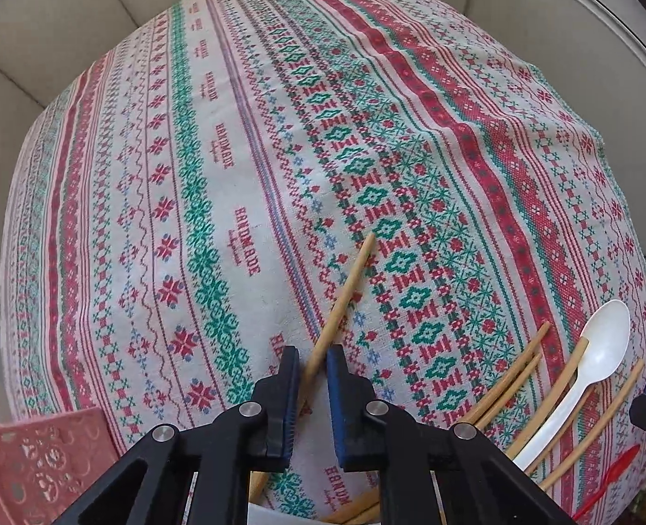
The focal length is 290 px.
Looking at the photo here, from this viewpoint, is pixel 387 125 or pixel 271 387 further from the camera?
pixel 387 125

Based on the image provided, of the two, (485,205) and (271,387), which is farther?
(485,205)

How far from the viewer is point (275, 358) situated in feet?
0.410

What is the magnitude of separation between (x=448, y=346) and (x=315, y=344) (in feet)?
0.209

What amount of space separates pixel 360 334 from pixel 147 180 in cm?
16.7

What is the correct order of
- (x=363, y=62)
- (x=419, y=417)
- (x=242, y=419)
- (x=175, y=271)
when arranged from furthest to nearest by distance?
(x=363, y=62), (x=175, y=271), (x=419, y=417), (x=242, y=419)

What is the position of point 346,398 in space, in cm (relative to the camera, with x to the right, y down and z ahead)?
(0.8, 4.2, 8.1)

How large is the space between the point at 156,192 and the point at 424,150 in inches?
6.47

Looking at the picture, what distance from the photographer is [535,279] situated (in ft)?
0.411

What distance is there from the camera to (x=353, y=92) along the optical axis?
16.5 cm

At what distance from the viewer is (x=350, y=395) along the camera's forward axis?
82mm

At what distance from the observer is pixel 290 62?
177mm

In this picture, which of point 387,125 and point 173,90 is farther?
point 173,90

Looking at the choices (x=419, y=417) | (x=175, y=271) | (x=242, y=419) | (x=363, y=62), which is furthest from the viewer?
(x=363, y=62)

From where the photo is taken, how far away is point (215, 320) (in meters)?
0.133

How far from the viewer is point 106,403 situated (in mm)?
124

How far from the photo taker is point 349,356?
125 mm

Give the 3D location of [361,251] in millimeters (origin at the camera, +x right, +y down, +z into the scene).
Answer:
(18, -5, 134)

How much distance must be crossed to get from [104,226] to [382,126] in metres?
0.197

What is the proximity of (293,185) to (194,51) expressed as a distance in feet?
0.647

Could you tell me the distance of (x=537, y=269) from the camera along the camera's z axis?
0.414 ft

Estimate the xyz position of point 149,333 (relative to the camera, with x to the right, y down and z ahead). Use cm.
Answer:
(-9.5, 3.8, 13.3)

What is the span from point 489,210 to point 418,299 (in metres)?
0.065
